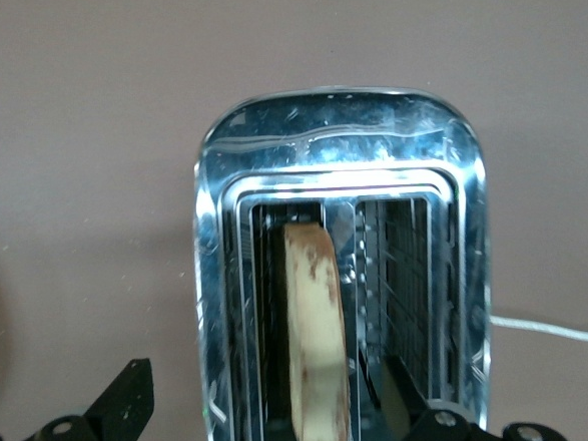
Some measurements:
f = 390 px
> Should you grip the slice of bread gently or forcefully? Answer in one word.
Gently
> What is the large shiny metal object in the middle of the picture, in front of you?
A toaster
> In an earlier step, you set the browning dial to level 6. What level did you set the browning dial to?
Level 6
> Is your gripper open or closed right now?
Your gripper is open.
> Quick one: depth of the toast at (318, 343)?
6.0 inches
